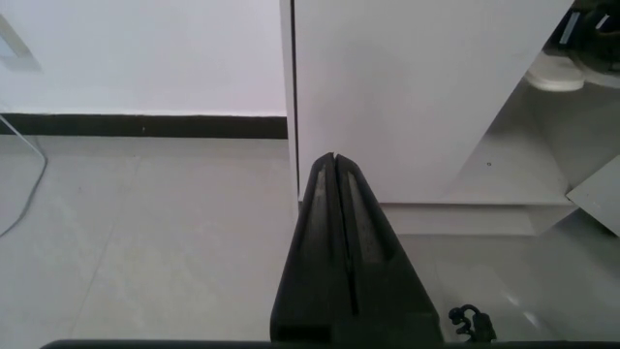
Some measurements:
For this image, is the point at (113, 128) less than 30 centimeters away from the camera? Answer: No
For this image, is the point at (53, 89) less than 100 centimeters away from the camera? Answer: Yes
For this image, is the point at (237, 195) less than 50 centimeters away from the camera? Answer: No
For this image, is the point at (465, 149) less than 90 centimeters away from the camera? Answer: Yes
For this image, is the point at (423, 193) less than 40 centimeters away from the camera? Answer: No
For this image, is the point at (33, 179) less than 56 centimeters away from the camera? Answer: No
